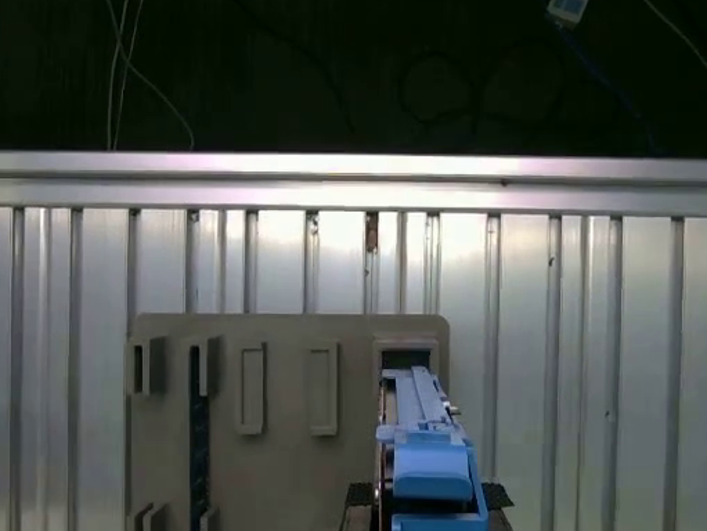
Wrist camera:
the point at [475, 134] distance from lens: 117 centimetres
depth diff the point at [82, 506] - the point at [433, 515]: 25 centimetres
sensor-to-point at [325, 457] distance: 35 centimetres
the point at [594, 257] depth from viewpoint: 35 centimetres
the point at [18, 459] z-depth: 37 centimetres
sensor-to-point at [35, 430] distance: 37 centimetres
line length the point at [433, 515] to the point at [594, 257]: 28 centimetres
